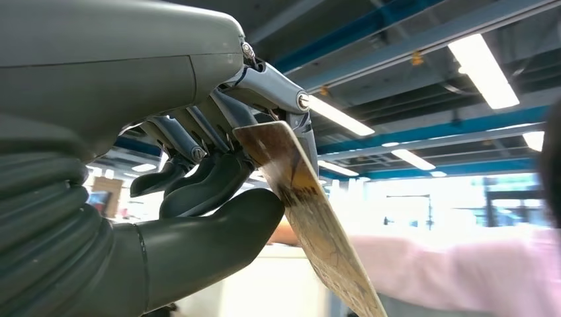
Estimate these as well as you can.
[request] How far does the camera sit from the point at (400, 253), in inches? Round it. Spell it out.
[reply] Nineteen inches.
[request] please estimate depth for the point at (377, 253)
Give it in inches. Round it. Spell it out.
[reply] Nineteen inches.
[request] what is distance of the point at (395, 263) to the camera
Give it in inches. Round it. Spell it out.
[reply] Nineteen inches.
